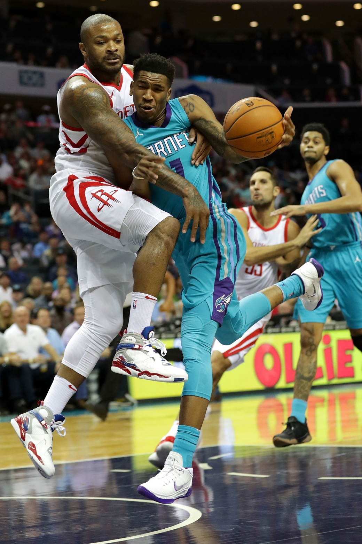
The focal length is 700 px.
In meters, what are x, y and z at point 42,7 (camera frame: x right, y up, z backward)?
(-4.85, 9.26, -24.52)

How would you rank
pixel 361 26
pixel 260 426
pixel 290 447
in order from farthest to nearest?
1. pixel 361 26
2. pixel 260 426
3. pixel 290 447

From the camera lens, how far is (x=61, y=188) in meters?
3.98

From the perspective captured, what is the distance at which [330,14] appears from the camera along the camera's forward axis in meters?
26.7

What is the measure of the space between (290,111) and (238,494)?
2273mm

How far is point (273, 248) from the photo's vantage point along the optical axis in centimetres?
608

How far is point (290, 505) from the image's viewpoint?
382cm

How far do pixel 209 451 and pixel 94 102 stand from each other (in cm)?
333

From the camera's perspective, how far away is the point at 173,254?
419 cm

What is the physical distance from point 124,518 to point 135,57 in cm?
1927

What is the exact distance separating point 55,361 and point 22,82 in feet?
40.1

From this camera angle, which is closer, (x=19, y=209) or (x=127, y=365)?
(x=127, y=365)

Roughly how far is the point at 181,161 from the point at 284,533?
203cm

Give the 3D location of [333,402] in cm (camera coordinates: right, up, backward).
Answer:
(204, -174, -934)

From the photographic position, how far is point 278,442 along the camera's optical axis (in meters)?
5.54

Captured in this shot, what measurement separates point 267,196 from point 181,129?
2683 mm

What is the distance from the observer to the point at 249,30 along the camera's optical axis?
2811 centimetres

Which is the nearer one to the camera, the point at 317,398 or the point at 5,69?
the point at 317,398

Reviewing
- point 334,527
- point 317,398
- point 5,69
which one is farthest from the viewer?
point 5,69

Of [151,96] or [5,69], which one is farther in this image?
[5,69]

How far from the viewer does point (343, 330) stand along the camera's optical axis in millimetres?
11648

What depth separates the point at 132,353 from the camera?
3498mm

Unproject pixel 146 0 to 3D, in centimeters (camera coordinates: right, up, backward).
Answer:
(-122, 962, -2483)
